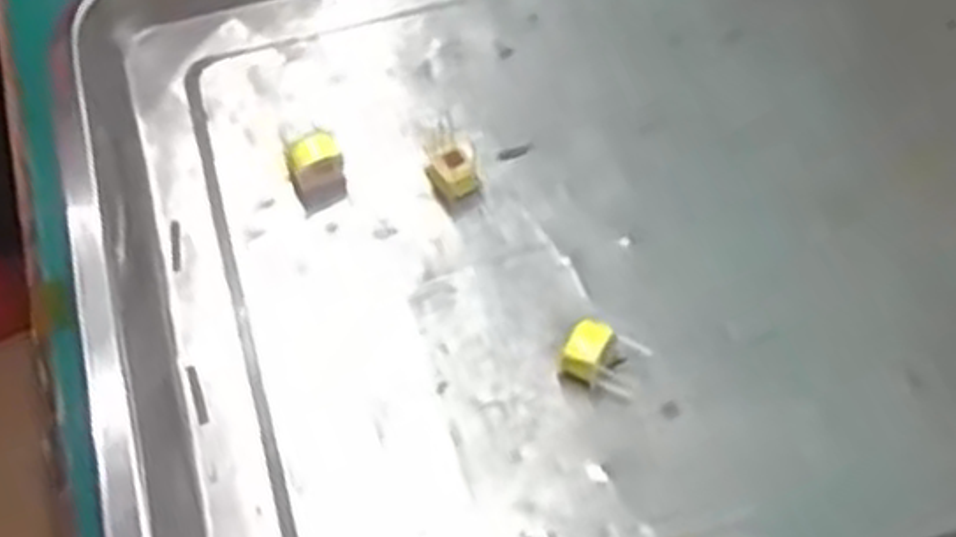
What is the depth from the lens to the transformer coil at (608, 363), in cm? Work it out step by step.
Edges: (559, 349), (642, 383)
Actual size across the view ≈ 2.5 cm
Apparent size = sqrt((642 - 559)^2 + (383 - 349)^2) = 90 px
Focal length ≈ 1220 px
Depth = focal length * actual size / apparent size = 1220 * 2.5 / 90 = 33.9 cm
